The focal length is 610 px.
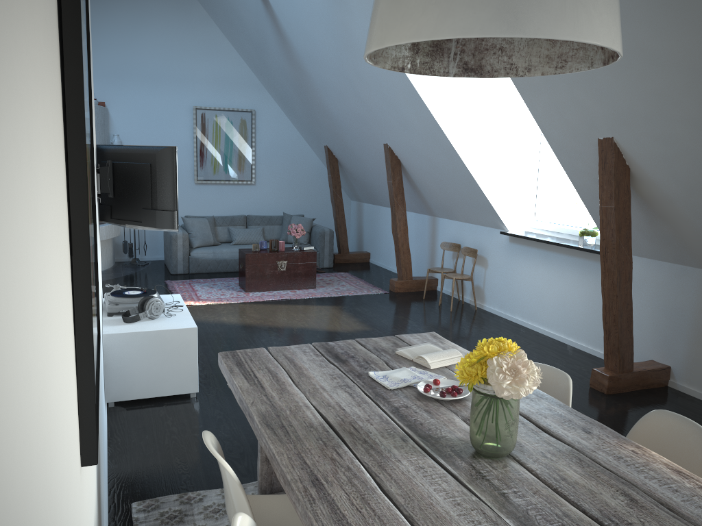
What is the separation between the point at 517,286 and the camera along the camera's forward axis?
6.42 m

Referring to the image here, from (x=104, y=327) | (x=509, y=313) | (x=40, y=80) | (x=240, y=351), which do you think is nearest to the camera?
(x=40, y=80)

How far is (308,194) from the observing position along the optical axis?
1039 cm

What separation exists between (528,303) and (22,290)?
244 inches

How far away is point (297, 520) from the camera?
216cm

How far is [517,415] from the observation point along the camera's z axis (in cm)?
183

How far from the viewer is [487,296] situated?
6.94 m

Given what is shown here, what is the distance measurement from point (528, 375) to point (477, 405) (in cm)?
19

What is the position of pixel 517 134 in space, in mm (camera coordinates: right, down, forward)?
(1745, -1344, 6356)

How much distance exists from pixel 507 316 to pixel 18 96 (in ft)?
21.2

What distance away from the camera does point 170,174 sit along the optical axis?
4447mm

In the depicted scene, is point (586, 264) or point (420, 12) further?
point (586, 264)

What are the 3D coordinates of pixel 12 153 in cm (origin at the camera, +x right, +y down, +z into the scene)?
(-23, -8, 42)

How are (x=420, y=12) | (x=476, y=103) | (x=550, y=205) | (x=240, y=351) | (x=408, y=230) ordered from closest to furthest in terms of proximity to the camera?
(x=420, y=12)
(x=240, y=351)
(x=476, y=103)
(x=408, y=230)
(x=550, y=205)

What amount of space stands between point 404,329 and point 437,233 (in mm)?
2204

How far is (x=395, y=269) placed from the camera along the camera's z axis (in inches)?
359

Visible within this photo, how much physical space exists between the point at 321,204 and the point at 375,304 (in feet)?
12.4

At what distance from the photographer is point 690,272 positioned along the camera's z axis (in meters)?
4.50

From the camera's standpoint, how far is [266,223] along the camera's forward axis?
9.53 m

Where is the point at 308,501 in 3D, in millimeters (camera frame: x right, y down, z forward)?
(-111, 625, 1595)

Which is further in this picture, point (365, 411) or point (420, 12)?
point (365, 411)

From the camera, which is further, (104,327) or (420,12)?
(104,327)

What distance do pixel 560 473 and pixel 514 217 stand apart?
5.01m
